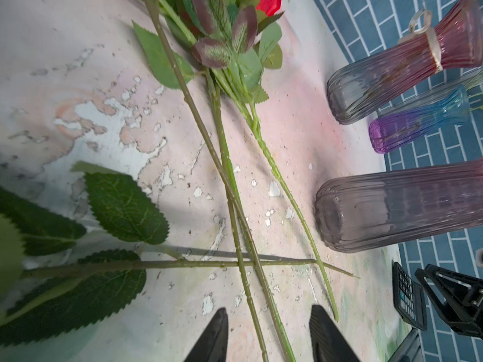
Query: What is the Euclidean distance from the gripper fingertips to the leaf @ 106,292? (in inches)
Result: Around 3.3 in to the leaf @ 106,292.
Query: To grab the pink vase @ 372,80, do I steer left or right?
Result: Right, no doubt.
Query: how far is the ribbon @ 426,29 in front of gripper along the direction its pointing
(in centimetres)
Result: That'd be 32.8 cm.
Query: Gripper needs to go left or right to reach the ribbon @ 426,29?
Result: Going by the photo, right.
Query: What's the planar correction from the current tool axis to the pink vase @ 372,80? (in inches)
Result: Move 7.5 in right and 3.9 in up.
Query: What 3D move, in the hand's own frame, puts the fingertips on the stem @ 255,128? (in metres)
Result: You'd move 0.010 m left, 0.056 m up and 0.136 m forward.
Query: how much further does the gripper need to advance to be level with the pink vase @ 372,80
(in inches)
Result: Roughly 13.7 in ahead of the tips.
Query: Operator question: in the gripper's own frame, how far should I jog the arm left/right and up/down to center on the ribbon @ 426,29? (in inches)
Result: You'd move 9.8 in right and 6.5 in up.
